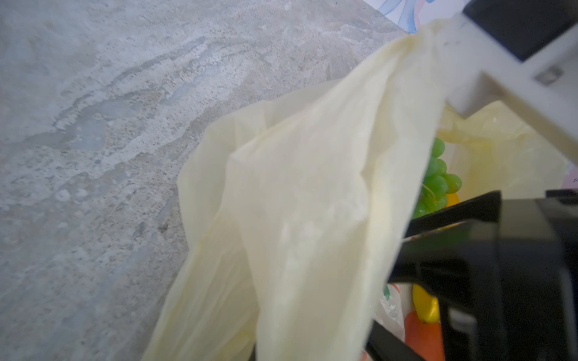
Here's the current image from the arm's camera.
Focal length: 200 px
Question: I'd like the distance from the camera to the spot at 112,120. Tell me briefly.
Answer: Estimated at 129 millimeters.

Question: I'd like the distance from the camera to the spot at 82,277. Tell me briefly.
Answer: Roughly 100 millimeters.

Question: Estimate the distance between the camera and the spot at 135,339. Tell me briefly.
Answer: 101 millimeters.

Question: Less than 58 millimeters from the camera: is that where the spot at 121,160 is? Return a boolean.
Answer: False

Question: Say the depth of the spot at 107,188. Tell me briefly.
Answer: The depth is 116 millimeters.

